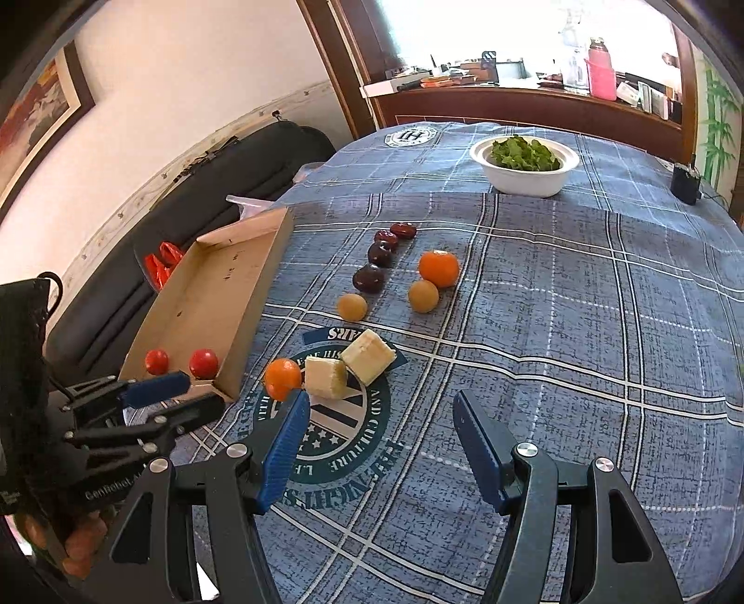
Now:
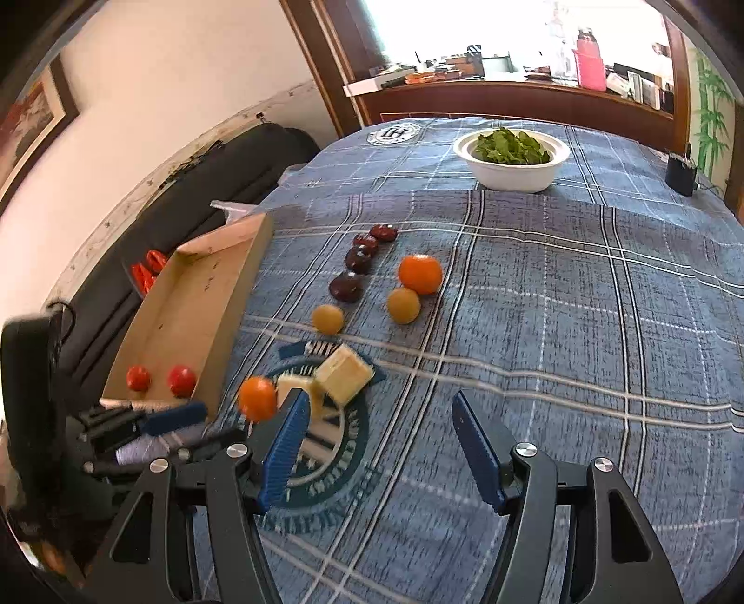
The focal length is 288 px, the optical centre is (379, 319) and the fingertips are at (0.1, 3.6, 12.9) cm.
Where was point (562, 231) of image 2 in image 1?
[570, 234]
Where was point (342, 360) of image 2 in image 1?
[368, 343]
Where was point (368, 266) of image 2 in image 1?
[389, 260]
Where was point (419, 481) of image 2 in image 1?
[437, 456]
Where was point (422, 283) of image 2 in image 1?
[441, 276]
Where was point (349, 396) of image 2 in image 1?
[372, 377]
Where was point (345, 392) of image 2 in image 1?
[368, 374]
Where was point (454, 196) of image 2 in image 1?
[469, 198]
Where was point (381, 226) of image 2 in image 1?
[401, 224]
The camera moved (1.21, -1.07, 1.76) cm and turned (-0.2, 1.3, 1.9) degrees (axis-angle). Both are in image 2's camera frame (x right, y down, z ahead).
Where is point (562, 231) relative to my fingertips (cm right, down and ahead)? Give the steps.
In image 1: (570, 234)
Lens distortion: too large to triangulate
Depth ≈ 23.9 cm
Right of the camera ≈ 18.7 cm
Down from the camera ≈ -9.1 cm
Offset = (right, down, depth) - fingertips = (18.7, -9.1, 23.9) - (0.1, 3.6, 12.9) = (18.6, -12.7, 11.0) cm
Between the fingers? no
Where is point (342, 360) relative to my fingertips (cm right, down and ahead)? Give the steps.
In image 1: (368, 343)
Lens distortion: small
Corrected for the turn = (368, 343) rotated by (0.2, -1.3, -1.9) degrees = (362, 342)
Disparity in x = 362 - 342 = 20 px
Pixels from centre = 362 - 379 = -17 px
Depth = (focal length × move right - pixels from centre × move ahead) / disparity = (288 × 1.21 - (-17) × 1.76) / 20 = (348.48 - (-29.92)) / 20 = 378.4 / 20 = 18.9 cm
Right of the camera = (x - centre x) × depth / focal length = (342 - 379) × 18.9 / 288 = -2.4 cm
Down from the camera = (y - centre y) × depth / focal length = (360 - 319) × 18.9 / 288 = 2.7 cm
Offset = (right, down, depth) - fingertips = (-2.4, 2.7, 18.9) - (0.1, 3.6, 12.9) = (-2.5, -0.9, 6.0) cm
Between the fingers? no
